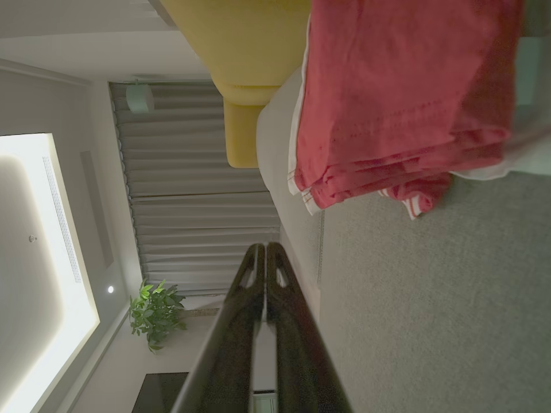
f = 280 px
Which is further off, the surface at <360, 373> or the surface at <478, 292>? Answer in a sentence.
=> That's the surface at <360, 373>.
What depth would a depth sensor at the camera report for the surface at <181, 358>? Answer in a sentence.
=> The depth is 9.9 feet.
From this vantage point, how far off is the surface at <224, 164>? Answer in a sentence.
=> It's 12.1 feet away.
What's the distance from my viewpoint to the surface at <74, 103>? Tell me briefly.
=> About 10.0 feet from the camera.
Estimate depth: the surface at <350, 217>. Answer in a sentence.
=> The surface at <350, 217> sits about 1.0 feet away.
Compute the depth of the surface at <117, 353> in camera coordinates. Tell me briefly.
=> Maybe 10.1 feet.
